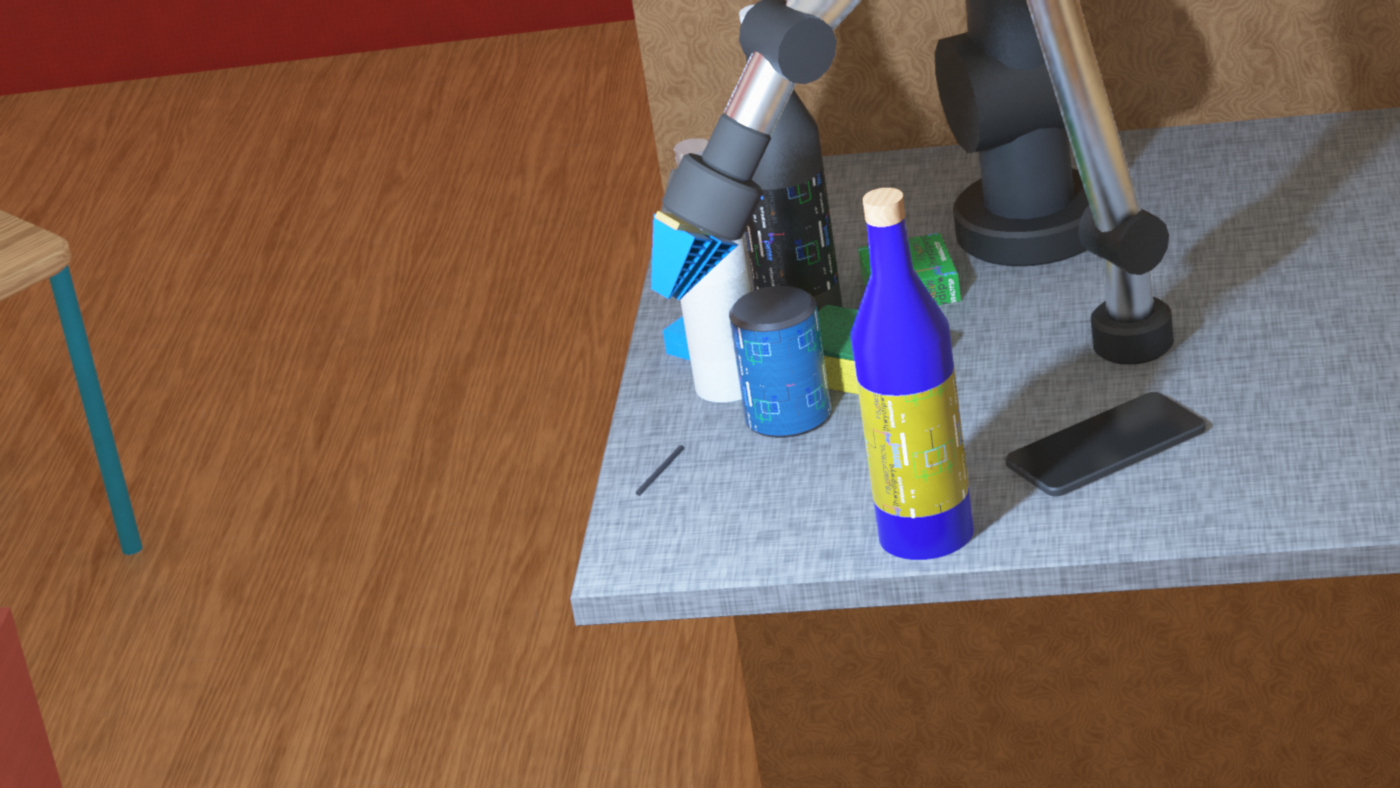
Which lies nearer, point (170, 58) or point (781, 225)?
point (781, 225)

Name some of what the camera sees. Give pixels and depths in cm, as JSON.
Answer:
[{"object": "can", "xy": [780, 361], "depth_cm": 281.6}]

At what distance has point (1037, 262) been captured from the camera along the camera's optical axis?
3053 mm

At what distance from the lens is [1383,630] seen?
139.01 inches

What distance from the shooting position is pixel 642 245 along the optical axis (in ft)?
16.81

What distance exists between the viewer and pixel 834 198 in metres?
3.23

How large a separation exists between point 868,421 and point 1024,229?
485 mm

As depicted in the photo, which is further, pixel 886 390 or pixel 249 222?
pixel 249 222

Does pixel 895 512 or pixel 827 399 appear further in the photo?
pixel 827 399

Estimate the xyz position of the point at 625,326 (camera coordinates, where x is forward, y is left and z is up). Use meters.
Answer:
(4.907, 0.108, 0.098)

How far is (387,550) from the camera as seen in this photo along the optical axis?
4.46m

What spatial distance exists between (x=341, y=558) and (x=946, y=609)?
1151 mm

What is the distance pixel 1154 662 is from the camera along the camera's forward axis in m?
3.58

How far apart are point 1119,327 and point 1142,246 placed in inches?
3.07

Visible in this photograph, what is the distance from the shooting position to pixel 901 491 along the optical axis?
2.63 metres

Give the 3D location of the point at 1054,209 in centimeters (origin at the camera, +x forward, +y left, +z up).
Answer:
(306.6, -32.0, 16.7)

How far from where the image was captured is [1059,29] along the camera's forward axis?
2.71 meters

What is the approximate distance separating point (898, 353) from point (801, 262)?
0.41 meters
